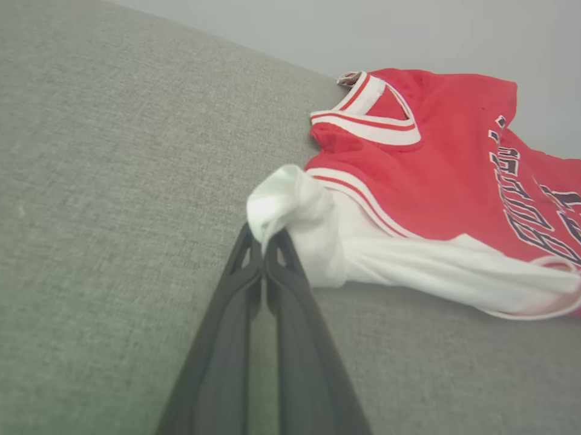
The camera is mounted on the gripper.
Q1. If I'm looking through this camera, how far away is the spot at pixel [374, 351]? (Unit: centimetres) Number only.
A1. 12.7

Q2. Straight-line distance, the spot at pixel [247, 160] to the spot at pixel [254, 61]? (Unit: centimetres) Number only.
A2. 14.8

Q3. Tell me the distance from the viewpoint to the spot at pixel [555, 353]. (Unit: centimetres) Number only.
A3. 16.2

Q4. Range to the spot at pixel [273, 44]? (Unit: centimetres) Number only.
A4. 44.1

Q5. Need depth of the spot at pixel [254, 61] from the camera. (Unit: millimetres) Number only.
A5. 269

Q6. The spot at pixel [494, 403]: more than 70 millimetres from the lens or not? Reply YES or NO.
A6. YES

